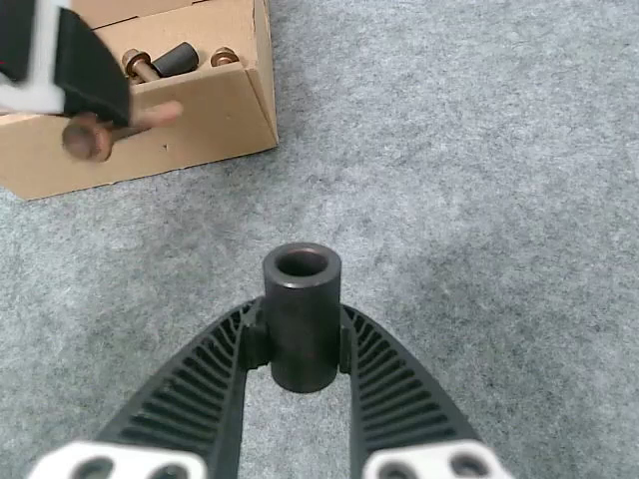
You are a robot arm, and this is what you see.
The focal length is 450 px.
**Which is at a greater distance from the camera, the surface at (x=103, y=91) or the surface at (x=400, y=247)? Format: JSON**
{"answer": "surface at (x=400, y=247)"}

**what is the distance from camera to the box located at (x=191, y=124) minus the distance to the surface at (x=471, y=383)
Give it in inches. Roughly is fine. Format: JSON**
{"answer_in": 2}

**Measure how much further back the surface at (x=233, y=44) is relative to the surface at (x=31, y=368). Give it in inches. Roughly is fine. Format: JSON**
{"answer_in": 4}

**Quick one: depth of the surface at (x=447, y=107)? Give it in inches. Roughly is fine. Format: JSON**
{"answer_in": 11}

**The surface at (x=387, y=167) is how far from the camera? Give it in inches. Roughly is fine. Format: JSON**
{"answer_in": 11}

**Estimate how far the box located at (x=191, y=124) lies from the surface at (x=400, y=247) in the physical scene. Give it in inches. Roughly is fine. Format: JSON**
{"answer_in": 6}

